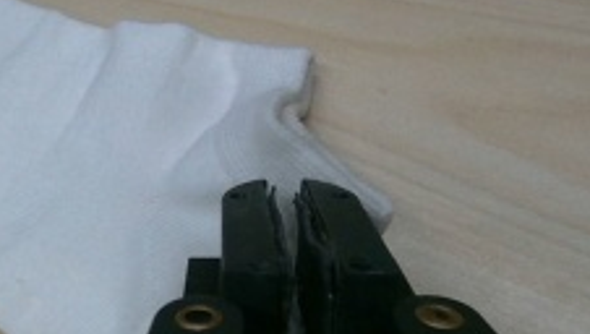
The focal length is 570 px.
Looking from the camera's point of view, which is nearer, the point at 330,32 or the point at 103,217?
the point at 103,217

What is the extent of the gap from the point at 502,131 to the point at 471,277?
1.37 inches

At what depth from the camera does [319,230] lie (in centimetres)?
8.5

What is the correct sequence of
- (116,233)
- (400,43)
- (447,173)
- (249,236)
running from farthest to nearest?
(400,43), (447,173), (116,233), (249,236)

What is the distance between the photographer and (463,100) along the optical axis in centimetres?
13.3

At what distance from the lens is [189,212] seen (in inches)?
4.03

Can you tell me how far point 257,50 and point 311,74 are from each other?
0.01m

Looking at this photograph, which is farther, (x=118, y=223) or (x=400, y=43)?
(x=400, y=43)

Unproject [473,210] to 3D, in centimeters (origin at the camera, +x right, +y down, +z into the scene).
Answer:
(3.6, 0.9, 11.8)

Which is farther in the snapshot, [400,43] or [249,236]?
[400,43]

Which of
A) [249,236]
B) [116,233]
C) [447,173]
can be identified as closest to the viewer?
[249,236]

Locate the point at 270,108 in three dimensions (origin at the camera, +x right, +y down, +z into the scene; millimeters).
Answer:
(-5, -12, 114)

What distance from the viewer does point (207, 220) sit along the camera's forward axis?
10.0cm

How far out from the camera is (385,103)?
0.442ft

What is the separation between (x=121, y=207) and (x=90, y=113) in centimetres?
3.3

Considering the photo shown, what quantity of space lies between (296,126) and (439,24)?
55 mm

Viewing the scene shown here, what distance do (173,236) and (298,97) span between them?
0.04m

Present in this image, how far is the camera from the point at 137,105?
0.13 metres

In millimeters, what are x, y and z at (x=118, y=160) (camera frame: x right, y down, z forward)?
(-37, -1, 117)

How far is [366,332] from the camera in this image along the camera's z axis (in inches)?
2.85

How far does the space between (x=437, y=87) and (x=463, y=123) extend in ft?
0.04

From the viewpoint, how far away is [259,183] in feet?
0.31

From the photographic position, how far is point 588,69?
0.13 meters
